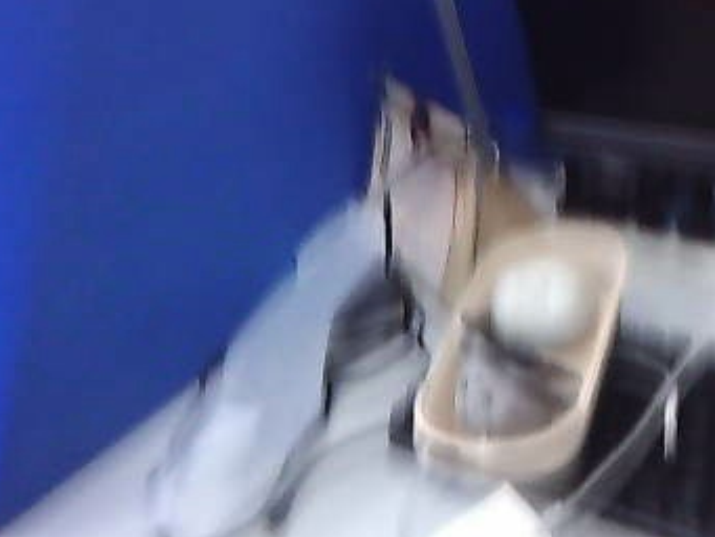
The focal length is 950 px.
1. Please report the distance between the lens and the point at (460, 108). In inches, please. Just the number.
39.4
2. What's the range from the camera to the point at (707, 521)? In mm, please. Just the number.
510
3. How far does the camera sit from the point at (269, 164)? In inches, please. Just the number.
33.7
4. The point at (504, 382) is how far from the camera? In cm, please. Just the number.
57.3
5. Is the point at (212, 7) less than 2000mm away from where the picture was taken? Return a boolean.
true
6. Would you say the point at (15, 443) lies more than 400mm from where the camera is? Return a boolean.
true
